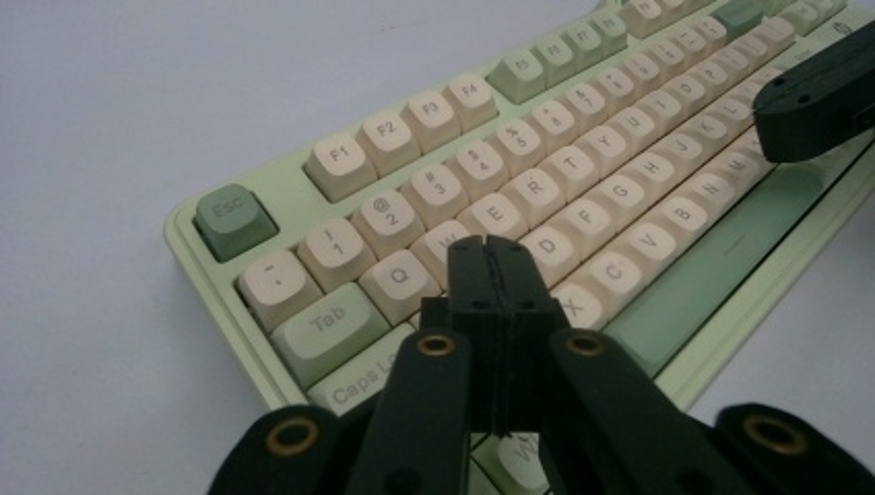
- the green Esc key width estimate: 2 cm
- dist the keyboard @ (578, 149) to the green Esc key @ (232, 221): 12 cm
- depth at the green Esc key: 13 cm
